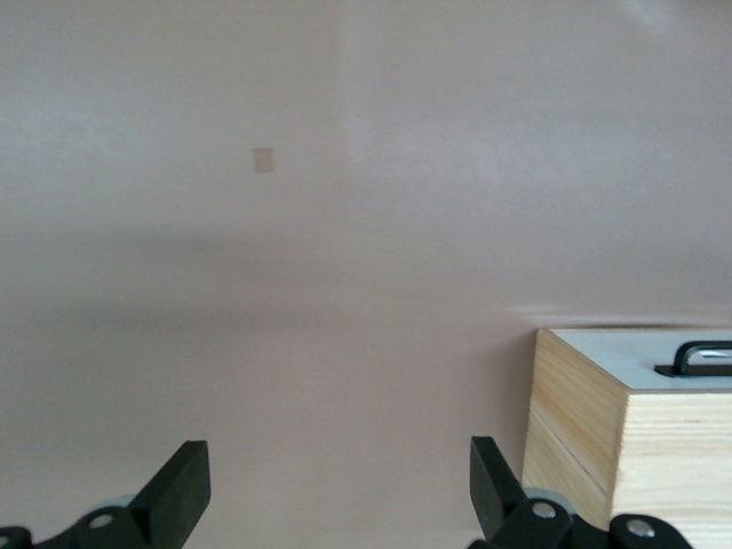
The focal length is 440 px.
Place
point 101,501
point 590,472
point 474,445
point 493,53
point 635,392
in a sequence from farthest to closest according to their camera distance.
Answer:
point 101,501
point 493,53
point 590,472
point 635,392
point 474,445

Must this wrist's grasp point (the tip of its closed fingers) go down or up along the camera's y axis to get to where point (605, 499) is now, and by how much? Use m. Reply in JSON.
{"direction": "down", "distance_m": 0.166}

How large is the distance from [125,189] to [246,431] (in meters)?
0.36

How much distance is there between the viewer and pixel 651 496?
1.477 ft

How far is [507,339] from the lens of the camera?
2.020 feet

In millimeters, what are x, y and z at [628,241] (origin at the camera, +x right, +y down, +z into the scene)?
(349, -51, 594)

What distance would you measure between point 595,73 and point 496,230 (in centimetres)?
22.3

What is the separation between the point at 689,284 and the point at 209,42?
0.70 m

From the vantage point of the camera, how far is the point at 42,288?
0.56 m

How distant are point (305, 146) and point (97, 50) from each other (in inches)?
10.09

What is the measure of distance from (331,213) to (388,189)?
7.8 centimetres

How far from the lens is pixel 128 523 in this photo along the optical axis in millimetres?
103

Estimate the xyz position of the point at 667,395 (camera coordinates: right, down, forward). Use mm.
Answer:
(290, 113, 428)

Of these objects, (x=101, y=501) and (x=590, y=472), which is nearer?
(x=590, y=472)

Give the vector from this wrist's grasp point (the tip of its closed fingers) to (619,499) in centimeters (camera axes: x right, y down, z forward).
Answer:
(26.4, 16.1, 28.2)

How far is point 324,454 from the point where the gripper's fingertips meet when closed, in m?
0.51

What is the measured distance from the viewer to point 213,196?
0.55m

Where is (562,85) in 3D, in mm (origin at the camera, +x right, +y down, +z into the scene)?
(237, -239, 541)

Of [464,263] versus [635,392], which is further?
[464,263]

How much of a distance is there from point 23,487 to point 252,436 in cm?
33.0

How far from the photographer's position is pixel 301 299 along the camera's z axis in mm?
583

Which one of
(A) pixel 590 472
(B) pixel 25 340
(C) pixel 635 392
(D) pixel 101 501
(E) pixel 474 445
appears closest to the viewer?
(E) pixel 474 445

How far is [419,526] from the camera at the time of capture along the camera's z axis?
0.68 meters

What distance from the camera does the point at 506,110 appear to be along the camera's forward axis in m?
0.54

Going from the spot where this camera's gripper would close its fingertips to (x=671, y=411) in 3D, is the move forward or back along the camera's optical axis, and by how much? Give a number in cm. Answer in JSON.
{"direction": "forward", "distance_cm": 26.8}

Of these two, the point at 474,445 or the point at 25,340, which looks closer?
the point at 474,445

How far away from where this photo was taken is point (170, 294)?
571 millimetres
